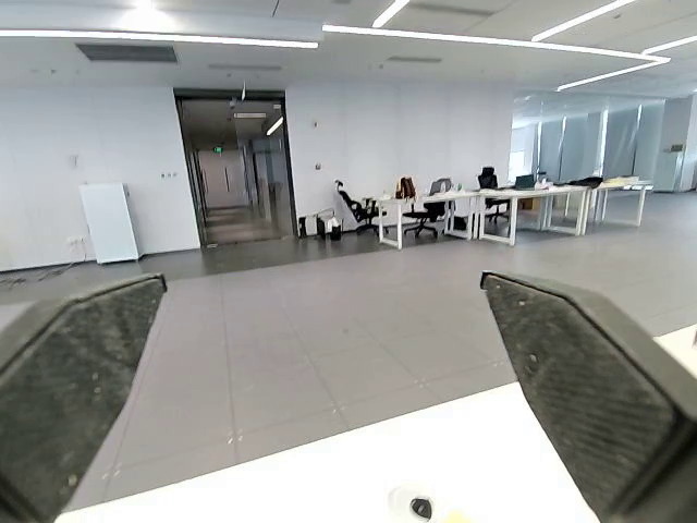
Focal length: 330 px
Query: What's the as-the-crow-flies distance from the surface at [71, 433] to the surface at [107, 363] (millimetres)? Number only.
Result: 16
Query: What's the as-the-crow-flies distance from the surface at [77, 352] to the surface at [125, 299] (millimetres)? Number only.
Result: 20
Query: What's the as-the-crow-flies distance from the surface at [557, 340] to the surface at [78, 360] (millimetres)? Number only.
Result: 94
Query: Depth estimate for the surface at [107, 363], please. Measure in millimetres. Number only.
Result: 73
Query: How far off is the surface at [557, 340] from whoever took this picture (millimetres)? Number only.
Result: 67
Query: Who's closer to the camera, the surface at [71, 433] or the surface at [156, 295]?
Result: surface at [71, 433]
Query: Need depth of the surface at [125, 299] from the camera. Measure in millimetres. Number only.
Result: 81
